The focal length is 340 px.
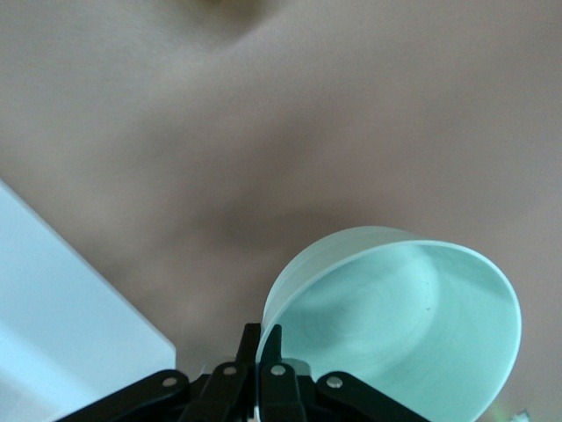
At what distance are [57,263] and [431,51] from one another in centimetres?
27.9

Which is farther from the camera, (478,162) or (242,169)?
(478,162)

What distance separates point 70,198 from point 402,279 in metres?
0.212

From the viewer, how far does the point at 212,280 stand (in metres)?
0.266

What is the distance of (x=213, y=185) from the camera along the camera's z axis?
0.769 feet

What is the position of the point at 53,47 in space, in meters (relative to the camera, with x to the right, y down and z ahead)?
(-0.128, -0.092, 0.187)

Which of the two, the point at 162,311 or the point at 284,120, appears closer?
the point at 284,120

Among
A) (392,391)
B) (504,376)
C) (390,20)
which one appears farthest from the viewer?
(390,20)

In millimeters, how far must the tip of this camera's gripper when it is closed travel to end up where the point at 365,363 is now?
61

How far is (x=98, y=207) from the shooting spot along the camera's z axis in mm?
227

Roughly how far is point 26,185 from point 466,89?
0.985 ft

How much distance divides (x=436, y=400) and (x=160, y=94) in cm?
22.3

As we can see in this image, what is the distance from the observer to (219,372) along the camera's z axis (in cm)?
11.7

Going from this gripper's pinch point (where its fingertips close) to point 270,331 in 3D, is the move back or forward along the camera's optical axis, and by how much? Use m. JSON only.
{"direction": "back", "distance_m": 0.028}

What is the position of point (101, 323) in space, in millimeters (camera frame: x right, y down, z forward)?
(-120, 71, 222)

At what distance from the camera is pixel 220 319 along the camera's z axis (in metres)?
0.283

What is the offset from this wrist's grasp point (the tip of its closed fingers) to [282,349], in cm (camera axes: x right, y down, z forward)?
(1.0, 0.7, 1.1)

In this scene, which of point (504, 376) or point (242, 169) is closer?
point (504, 376)

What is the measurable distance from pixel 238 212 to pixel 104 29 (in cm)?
13.5

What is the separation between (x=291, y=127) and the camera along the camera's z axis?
0.227 meters

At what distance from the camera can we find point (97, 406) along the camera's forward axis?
97mm

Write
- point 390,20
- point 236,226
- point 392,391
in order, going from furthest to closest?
point 236,226 > point 390,20 > point 392,391

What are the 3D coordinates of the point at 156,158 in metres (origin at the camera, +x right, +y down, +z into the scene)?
(-0.083, -0.036, 0.221)

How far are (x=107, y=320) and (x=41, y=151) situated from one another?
11.6cm

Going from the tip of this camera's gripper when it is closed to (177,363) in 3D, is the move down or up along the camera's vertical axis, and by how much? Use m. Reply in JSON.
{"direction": "down", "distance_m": 0.068}

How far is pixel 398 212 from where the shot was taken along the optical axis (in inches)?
10.55

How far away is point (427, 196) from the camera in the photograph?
0.876 ft
